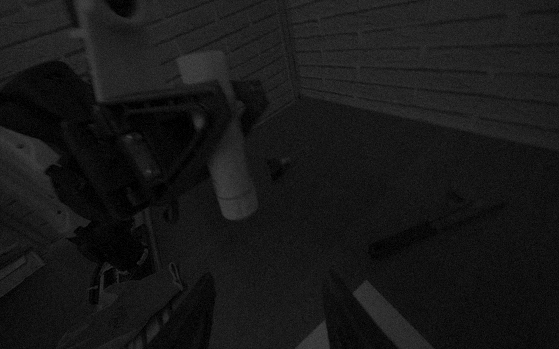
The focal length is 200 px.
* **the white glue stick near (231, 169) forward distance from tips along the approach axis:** 4 cm
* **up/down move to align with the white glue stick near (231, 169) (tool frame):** up 4 cm
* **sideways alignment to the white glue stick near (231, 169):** left 2 cm
